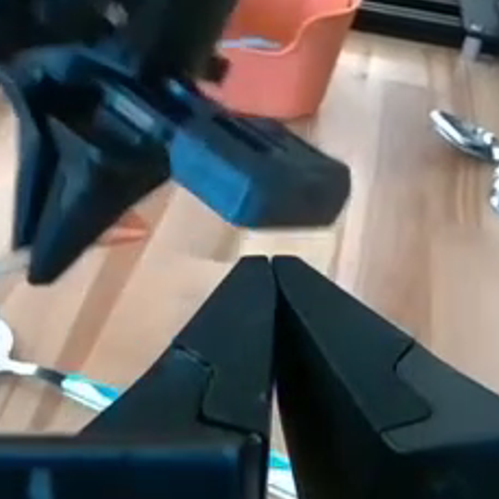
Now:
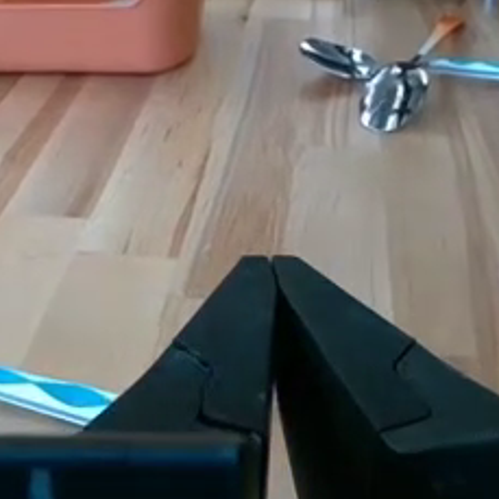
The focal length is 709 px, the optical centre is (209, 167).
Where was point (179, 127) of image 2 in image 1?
hidden
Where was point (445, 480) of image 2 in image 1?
on the gripper
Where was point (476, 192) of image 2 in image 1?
out of view
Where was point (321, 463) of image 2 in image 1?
on the gripper
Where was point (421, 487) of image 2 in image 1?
on the gripper
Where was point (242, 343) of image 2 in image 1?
on the gripper
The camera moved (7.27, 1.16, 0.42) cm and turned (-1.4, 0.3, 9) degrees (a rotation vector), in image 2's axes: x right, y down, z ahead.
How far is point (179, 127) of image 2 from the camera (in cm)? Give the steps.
Match in image 1: hidden, so can't triangulate
Depth ≈ 39.1 cm
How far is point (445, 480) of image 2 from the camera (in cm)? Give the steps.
Match in image 1: it moves with the camera, so can't triangulate
Depth ≈ 4.8 cm
